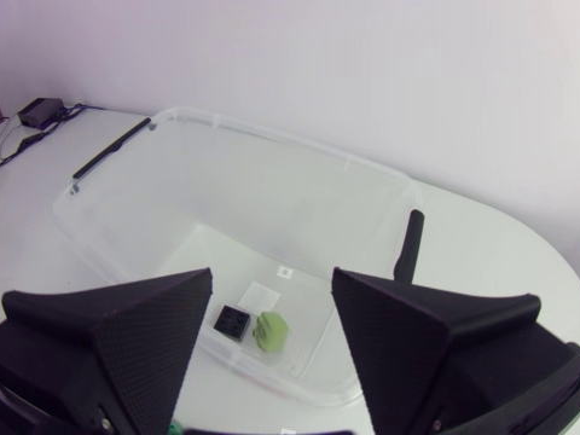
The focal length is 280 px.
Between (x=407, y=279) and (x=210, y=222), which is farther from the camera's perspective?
(x=210, y=222)

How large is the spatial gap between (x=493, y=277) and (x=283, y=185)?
1.231 ft

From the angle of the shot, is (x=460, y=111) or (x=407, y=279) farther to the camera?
(x=460, y=111)

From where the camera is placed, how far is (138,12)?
393mm

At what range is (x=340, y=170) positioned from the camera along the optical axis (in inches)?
9.39

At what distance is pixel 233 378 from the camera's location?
0.859ft

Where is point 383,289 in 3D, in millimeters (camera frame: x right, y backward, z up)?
(28, -76, -21)

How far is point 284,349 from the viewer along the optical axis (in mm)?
287

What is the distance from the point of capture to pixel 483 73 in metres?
0.308

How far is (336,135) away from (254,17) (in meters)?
0.265

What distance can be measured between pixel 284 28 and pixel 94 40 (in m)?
0.522

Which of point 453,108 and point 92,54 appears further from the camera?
point 92,54

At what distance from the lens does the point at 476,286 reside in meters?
0.343

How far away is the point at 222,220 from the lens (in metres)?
0.363

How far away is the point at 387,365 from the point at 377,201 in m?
0.185

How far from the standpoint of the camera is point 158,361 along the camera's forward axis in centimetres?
6.6

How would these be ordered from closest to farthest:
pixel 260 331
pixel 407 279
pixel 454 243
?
pixel 407 279, pixel 260 331, pixel 454 243

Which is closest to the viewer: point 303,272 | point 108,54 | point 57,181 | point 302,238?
point 302,238

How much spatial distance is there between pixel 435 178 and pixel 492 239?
16.7cm

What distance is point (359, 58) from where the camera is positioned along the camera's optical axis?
378mm

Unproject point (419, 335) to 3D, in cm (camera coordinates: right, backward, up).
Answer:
(3.1, -5.6, -2.8)

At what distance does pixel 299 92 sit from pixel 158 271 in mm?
375

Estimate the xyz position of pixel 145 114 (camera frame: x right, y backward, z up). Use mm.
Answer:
(-374, -607, 266)
